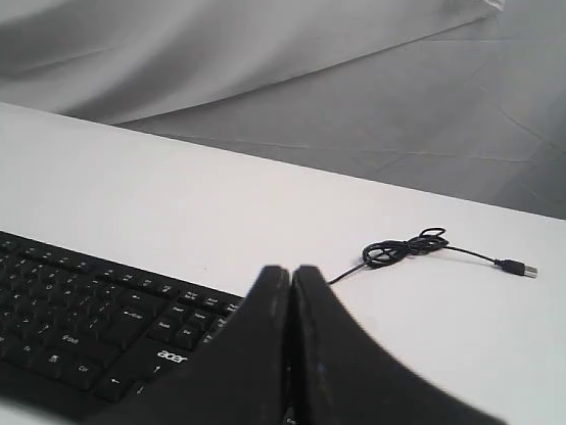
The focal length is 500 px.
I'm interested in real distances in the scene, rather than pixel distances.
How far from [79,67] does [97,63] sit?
0.06 metres

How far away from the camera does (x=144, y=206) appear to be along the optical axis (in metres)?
0.60

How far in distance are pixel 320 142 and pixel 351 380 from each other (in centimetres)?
110.6

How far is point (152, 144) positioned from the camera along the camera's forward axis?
784mm

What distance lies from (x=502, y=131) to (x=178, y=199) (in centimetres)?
70.0

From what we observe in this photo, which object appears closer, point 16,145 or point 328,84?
point 16,145

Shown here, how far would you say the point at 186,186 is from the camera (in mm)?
660

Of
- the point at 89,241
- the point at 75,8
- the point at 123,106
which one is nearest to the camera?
the point at 89,241

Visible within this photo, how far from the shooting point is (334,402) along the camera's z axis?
0.203ft

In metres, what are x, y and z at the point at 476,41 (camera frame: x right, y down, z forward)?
(0.367, -0.325, 0.948)

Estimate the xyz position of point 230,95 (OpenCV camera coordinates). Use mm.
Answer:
(-124, -275, 1171)

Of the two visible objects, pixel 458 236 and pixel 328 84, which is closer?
pixel 458 236

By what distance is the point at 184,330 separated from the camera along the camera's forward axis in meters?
0.39

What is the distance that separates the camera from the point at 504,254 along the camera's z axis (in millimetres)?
547

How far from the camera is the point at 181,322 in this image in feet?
1.30

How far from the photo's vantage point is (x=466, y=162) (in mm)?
1060

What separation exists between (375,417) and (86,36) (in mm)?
1326

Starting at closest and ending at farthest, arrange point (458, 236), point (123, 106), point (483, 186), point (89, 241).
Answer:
point (89, 241) < point (458, 236) < point (483, 186) < point (123, 106)

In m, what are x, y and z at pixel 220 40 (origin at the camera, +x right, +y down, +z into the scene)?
(-0.140, -0.384, 1.108)

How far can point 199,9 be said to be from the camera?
1.08 m

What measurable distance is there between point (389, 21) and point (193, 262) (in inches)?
27.66

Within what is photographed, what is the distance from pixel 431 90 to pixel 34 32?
970mm

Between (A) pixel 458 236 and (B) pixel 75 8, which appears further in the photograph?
(B) pixel 75 8
